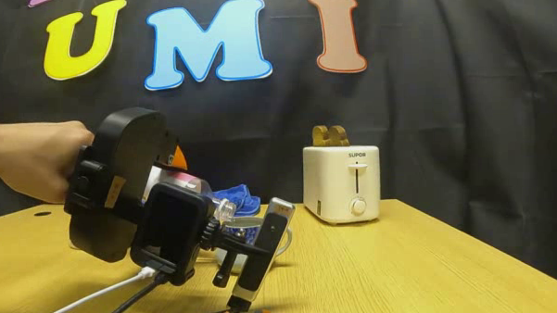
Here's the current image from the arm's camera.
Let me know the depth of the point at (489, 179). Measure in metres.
0.619 metres.
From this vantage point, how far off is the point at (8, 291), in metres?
0.202 metres.
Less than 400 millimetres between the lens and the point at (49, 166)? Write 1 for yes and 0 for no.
1
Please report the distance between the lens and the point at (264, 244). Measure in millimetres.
220 millimetres.
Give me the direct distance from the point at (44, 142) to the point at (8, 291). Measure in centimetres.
23.8 centimetres.
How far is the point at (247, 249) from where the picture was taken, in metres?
0.216 metres.
